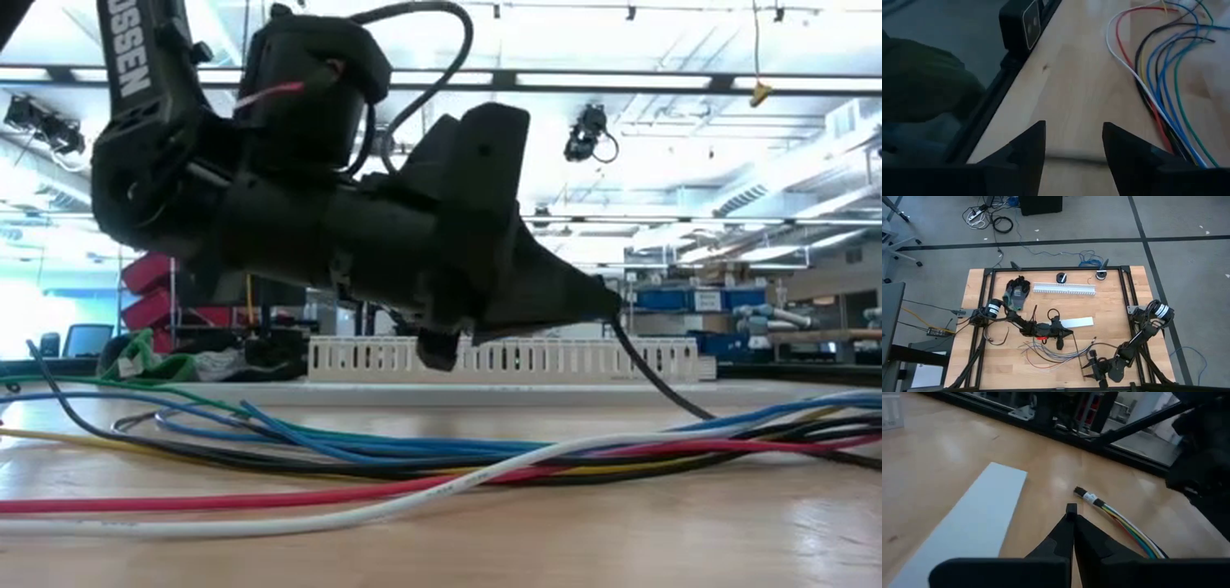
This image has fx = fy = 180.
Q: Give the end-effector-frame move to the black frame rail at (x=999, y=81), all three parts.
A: Left 71 mm / up 7 mm / forward 87 mm.
